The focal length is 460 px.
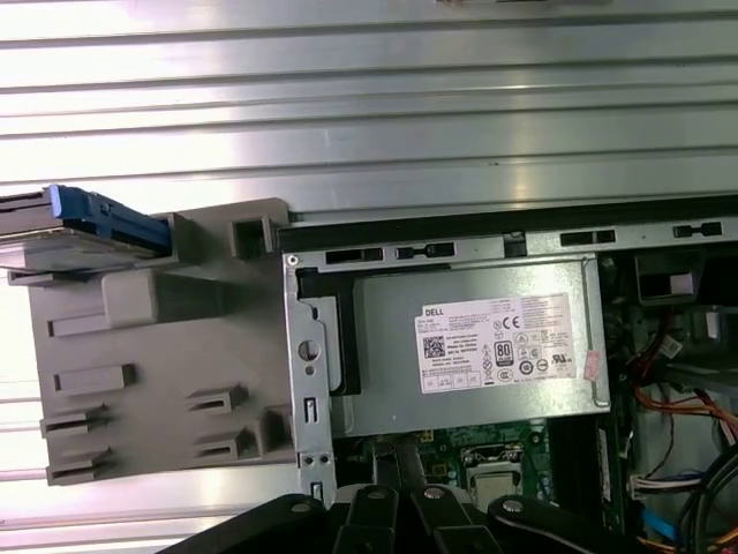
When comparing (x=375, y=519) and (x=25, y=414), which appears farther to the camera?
(x=25, y=414)

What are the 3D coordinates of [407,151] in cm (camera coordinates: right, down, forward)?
(3.2, -11.0, 38.4)

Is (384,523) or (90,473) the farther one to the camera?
(90,473)

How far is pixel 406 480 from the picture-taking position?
0.129 metres

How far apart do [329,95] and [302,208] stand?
99mm

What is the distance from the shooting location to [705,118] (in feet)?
1.278

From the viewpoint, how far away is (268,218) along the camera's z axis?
0.336 metres

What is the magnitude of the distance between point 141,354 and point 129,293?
157mm

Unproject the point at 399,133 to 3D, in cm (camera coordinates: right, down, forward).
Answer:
(2.5, -12.6, 38.5)

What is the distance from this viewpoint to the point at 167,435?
0.366 m

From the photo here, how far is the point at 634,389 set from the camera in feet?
1.090

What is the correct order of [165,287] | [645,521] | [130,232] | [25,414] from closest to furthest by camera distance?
1. [165,287]
2. [130,232]
3. [645,521]
4. [25,414]

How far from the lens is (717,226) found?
0.714 ft

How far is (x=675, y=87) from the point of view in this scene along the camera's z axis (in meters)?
0.390

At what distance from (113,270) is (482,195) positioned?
0.310 m

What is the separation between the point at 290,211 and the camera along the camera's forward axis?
0.381 m

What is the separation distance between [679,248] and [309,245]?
0.595 feet

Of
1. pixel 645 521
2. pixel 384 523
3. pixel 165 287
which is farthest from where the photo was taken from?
pixel 645 521

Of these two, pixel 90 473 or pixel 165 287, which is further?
pixel 90 473

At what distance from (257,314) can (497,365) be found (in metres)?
0.215

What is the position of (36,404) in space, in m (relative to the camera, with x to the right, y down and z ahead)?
(-0.274, 0.100, 0.371)

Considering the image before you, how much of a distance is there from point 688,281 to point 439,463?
0.218 meters

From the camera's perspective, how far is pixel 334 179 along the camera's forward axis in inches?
15.06
